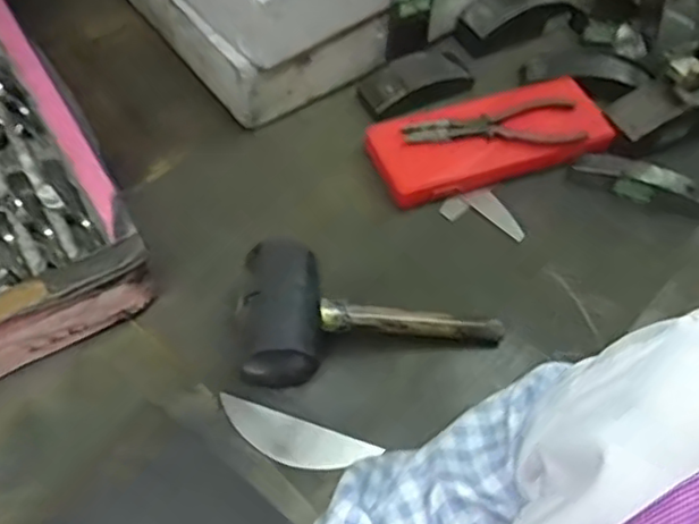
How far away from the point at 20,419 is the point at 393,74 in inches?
20.83

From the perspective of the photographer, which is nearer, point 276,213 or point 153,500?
point 153,500

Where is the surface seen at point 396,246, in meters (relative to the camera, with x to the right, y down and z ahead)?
(0.047, -0.016, 0.764)

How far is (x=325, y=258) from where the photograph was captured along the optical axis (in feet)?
2.512

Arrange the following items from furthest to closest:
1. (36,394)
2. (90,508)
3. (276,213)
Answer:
(276,213), (36,394), (90,508)

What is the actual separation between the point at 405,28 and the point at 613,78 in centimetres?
26.0

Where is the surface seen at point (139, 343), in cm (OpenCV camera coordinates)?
(-19.1, 7.4, 66.9)

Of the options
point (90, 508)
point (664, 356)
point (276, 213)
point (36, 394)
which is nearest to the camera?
point (664, 356)

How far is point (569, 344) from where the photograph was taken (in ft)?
2.297

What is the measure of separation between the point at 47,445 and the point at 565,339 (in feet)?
1.535

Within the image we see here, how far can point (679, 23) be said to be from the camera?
1.008 metres

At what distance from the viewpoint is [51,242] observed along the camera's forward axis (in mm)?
690

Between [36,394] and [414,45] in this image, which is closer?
[36,394]

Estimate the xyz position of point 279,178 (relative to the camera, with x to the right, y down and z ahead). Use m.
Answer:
(-0.077, -0.092, 0.819)

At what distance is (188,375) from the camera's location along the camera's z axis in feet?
2.140

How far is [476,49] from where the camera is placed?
3.083 feet

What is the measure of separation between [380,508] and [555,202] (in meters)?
0.451

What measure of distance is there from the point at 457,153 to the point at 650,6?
0.343m

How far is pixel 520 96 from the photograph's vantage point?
0.848m

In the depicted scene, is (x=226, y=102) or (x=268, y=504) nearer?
(x=268, y=504)

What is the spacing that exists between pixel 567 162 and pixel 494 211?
0.344ft

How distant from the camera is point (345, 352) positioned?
0.677 metres

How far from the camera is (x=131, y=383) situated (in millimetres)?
650
